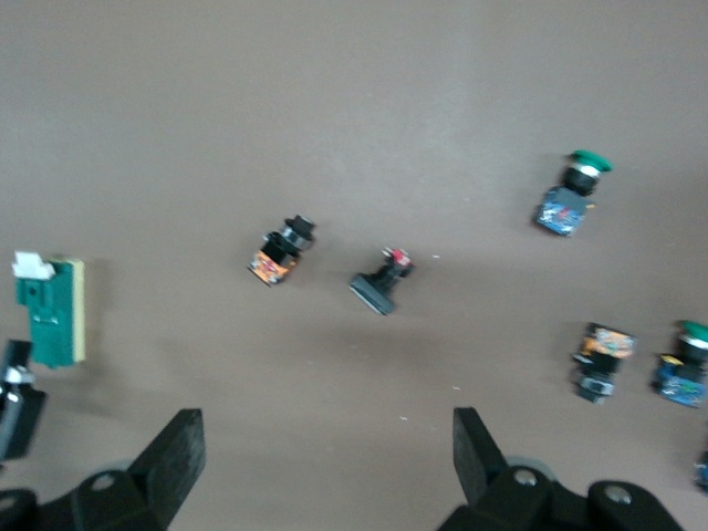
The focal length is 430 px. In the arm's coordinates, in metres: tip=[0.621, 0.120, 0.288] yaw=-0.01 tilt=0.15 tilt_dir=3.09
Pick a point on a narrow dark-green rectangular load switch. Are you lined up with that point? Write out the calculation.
Narrow dark-green rectangular load switch: at (50, 287)
Spot straight below the gripper: (382, 297)
Gap right in the picture ≈ -0.355 m
Gap up in the picture ≈ 0.009 m
Picture right, in the arm's axes = (cos(yaw), sin(yaw)) = (cos(-0.01), sin(-0.01)) = (1.000, -0.010)
Picture up, in the arm's axes = (-sin(yaw), cos(yaw)) = (0.010, 1.000)
Move = gap right × picture right + gap up × picture up = -0.355 × (1.000, -0.010) + 0.009 × (0.010, 1.000) = (-0.355, 0.013) m
New position = tip + move = (0.621, 0.120) + (-0.355, 0.013) = (0.266, 0.133) m
Length of the move = √((-0.355)² + 0.013²) = 0.355 m
Lined up (within 0.02 m)? 0.355 ≥ 0.02, so no
